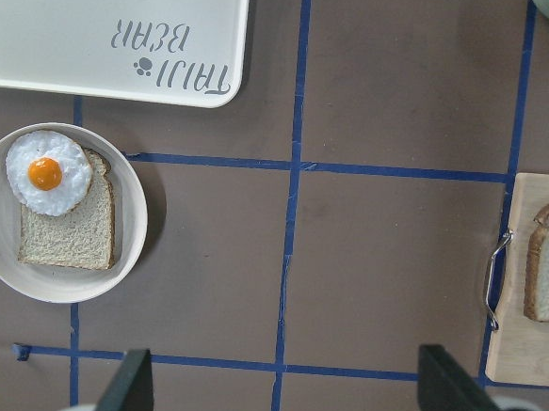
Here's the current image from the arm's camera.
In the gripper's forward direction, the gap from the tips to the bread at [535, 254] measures 0.302 metres.
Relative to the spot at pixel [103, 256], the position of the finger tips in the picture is lower.
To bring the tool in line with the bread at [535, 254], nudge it right.
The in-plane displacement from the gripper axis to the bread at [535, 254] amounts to 0.290 metres right and 0.035 metres down.
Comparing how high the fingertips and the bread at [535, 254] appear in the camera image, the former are lower.
